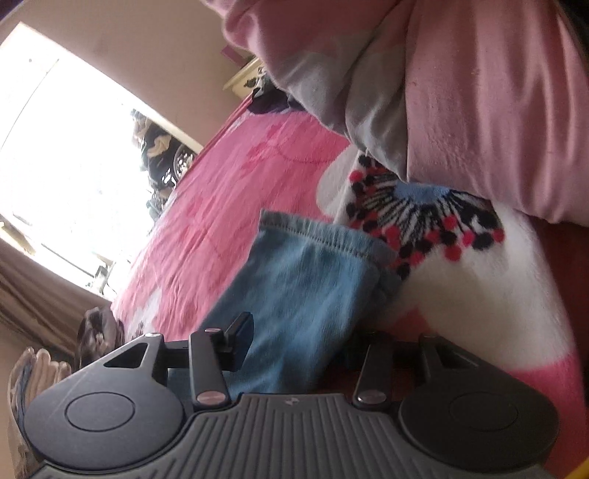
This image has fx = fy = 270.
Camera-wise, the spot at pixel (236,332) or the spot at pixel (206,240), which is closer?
the spot at pixel (236,332)
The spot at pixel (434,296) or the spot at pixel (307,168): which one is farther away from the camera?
the spot at pixel (307,168)
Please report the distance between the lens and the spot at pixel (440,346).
~8cm
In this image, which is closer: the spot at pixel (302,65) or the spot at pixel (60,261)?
the spot at pixel (302,65)
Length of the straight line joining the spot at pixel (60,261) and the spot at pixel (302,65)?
~283cm
